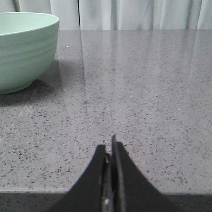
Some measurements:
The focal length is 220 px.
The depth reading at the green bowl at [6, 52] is 26.0 centimetres.
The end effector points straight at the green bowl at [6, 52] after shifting 12.2 centimetres to the left and 3.3 centimetres up.
